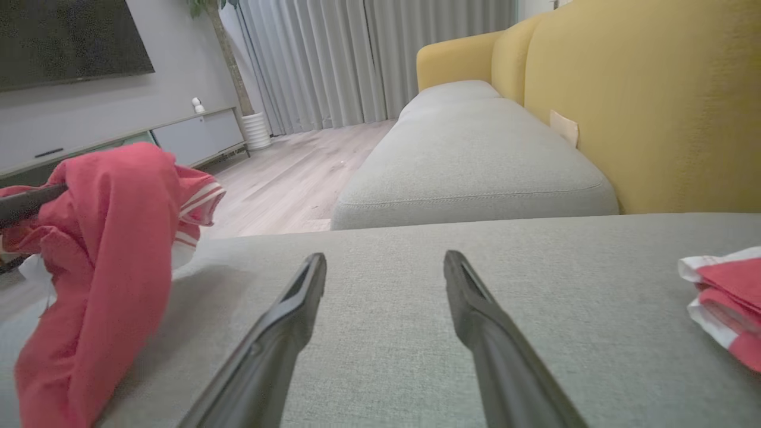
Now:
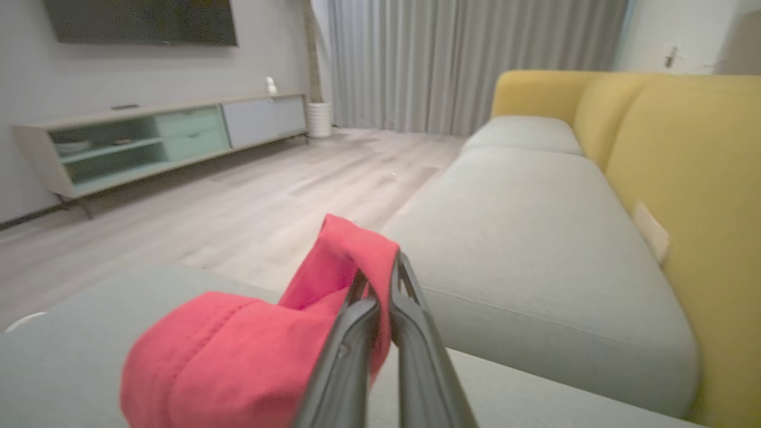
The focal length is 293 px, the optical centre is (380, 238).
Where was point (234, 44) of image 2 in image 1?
[150, 70]
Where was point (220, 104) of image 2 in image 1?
[150, 131]
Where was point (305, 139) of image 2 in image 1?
[246, 153]
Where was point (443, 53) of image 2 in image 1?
[360, 43]
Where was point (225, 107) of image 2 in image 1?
[155, 132]
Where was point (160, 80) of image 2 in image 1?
[79, 119]
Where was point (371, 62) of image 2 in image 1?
[294, 66]
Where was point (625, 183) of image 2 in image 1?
[539, 104]
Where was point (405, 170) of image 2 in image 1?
[352, 156]
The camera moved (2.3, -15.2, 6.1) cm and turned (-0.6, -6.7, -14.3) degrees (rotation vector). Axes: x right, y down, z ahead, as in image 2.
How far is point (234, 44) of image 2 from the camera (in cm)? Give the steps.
Match in image 1: (150, 70)
Lens distortion: too large to triangulate
Depth by eye ≈ 231.0 cm
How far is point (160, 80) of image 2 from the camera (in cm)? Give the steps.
Match in image 1: (79, 119)
Lens distortion: too large to triangulate
Depth by eye ≈ 197.4 cm
